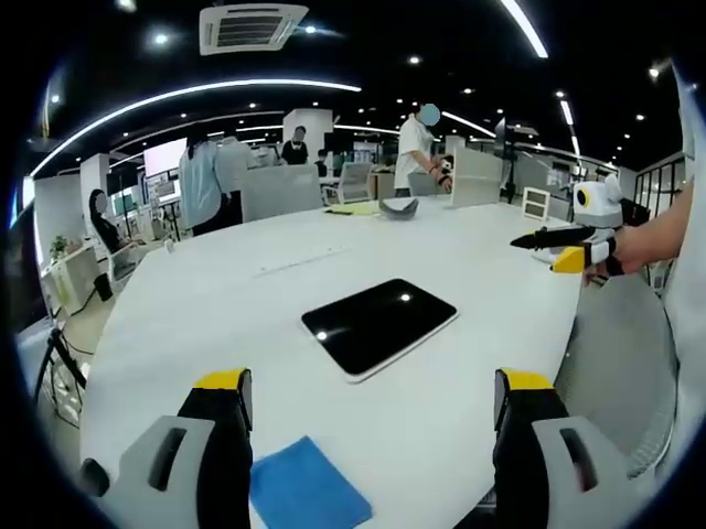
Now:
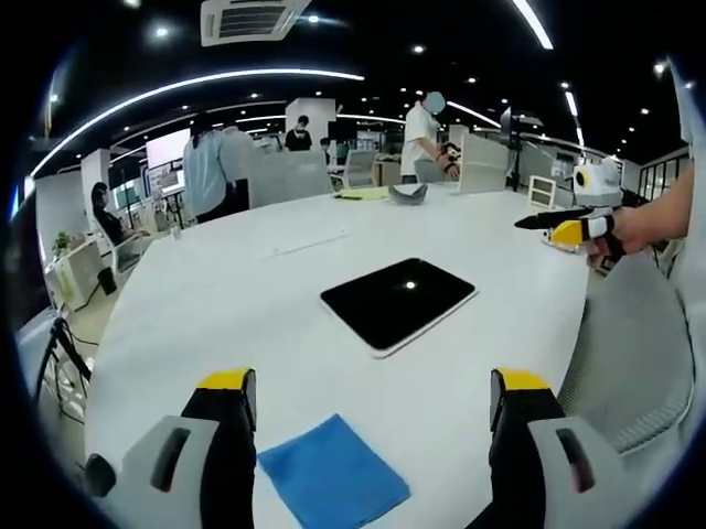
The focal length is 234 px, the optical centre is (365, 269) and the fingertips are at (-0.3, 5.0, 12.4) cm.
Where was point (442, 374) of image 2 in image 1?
[416, 399]
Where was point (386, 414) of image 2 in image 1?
[356, 438]
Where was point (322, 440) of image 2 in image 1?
[293, 459]
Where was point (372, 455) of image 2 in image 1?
[339, 477]
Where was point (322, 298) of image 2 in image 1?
[303, 319]
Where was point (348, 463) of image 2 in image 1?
[316, 483]
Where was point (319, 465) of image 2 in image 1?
[289, 482]
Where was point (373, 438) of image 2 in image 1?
[341, 460]
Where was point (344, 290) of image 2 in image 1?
[326, 312]
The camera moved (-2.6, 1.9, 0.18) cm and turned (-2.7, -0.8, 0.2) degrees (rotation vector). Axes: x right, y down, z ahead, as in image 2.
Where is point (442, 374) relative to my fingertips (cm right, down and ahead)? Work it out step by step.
Same point in image 1: (416, 399)
Lens distortion: too large to triangulate
Depth by eye: about 23.9 cm
Right of the camera: about 8.9 cm
Down from the camera: about 12.0 cm
From the fingertips = (right, down, depth) - fingertips = (8.9, 12.0, 23.9) - (-0.3, 5.0, 12.4) = (9.2, 7.0, 11.5) cm
Would the fingertips close on that exact spot? no
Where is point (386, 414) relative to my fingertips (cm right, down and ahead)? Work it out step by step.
Same point in image 1: (356, 438)
Lens distortion: too large to triangulate
Depth by eye: about 19.9 cm
Right of the camera: about 2.1 cm
Down from the camera: about 14.4 cm
From the fingertips = (right, down, depth) - fingertips = (2.1, 14.4, 19.9) - (-0.3, 5.0, 12.4) = (2.4, 9.4, 7.5) cm
Would the fingertips close on that exact spot? no
